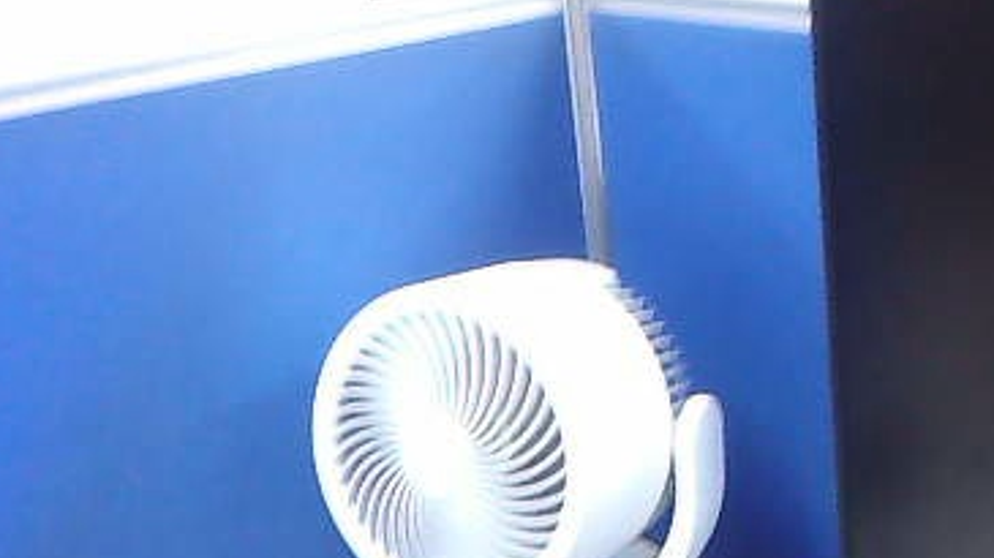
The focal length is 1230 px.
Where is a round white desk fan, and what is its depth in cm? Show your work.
Position in the image: (507, 428)
Endpoints: (323, 486), (723, 481)
Size in pixels = √((723 − 323)² + (486 − 481)²) = 400 px
True size ≈ 23.6 cm
Distance from the camera = focal length × true size / size in pixels = 1230 × 23.6 / 400 = 72.6 cm
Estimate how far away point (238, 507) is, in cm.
75.0
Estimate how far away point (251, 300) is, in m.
0.723
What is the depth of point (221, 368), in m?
0.721
